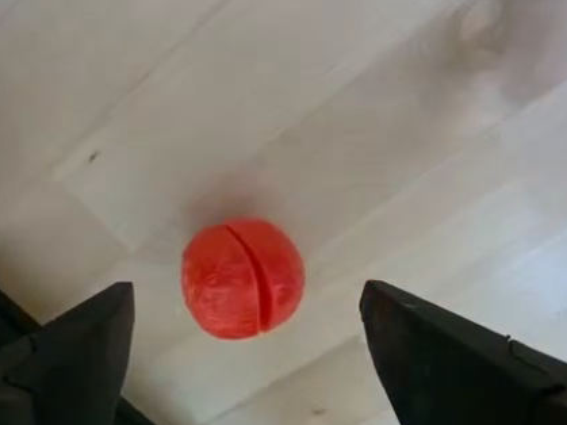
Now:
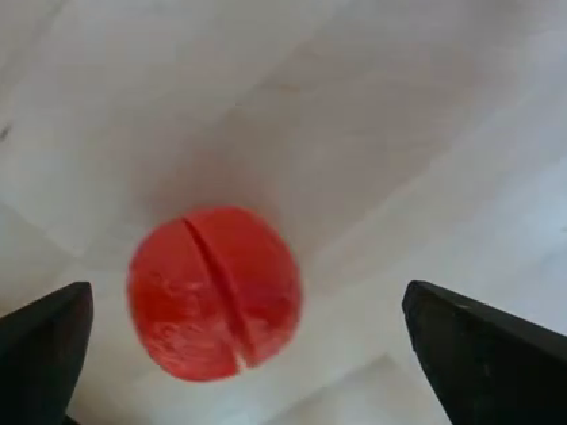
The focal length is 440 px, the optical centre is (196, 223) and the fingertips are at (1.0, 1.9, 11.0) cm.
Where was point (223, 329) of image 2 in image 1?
[253, 299]
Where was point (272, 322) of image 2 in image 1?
[283, 299]
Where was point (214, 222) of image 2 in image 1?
[246, 228]
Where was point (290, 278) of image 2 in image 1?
[296, 269]
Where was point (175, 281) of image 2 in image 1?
[222, 265]
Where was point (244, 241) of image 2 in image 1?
[267, 242]
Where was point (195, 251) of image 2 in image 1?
[235, 246]
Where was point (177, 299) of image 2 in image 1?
[222, 277]
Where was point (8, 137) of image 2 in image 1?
[96, 160]
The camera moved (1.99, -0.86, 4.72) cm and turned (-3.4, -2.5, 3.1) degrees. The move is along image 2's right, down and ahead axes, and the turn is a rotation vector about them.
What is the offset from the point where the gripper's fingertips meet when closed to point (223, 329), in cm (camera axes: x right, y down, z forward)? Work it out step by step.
In image 1: (253, 299)
Lens distortion: small
With the camera's turn undone = (253, 299) rotated by (3.4, 2.5, -3.1) degrees = (275, 269)
Shift in y = 269 − 329 = -60 px
Pixels from centre = 269 − 223 = 46 px
Depth = (focal length × move down − pixels from centre × move ahead) / shift = (440 × (-0.86) − 46 × 4.72) / (-60) = (-378.4 − 217.12) / (-60) = -595.52 / (-60) = 9.9 cm
Right of the camera = (x − centre x) × depth / focal length = (223 − 196) × 9.9 / 440 = 0.6 cm
Down from the camera = (y − centre y) × depth / focal length = (329 − 223) × 9.9 / 440 = 2.4 cm
From the fingertips = (right, down, depth) − fingertips = (0.6, 2.4, 9.9) − (1.0, 1.9, 11.0) = (-0.4, 0.5, -1.1) cm
Would the fingertips close on that exact spot? yes
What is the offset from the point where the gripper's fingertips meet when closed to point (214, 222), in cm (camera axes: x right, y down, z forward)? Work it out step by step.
In image 1: (246, 228)
Lens distortion: small
With the camera's turn undone = (246, 228) rotated by (3.4, 2.5, -3.1) degrees = (265, 199)
Shift in x = 265 − 214 = 51 px
Pixels from centre = 265 − 196 = 69 px
Depth = (focal length × move right − pixels from centre × move ahead) / shift = (440 × 1.99 − 69 × 4.72) / 51 = (875.6 − 325.68) / 51 = 549.92 / 51 = 10.8 cm
Right of the camera = (x − centre x) × depth / focal length = (214 − 196) × 10.8 / 440 = 0.4 cm
Down from the camera = (y − centre y) × depth / focal length = (222 − 223) × 10.8 / 440 = 0.0 cm
From the fingertips = (right, down, depth) − fingertips = (0.4, 0.0, 10.8) − (1.0, 1.9, 11.0) = (-0.6, -1.9, -0.2) cm
Would the fingertips close on that exact spot? no
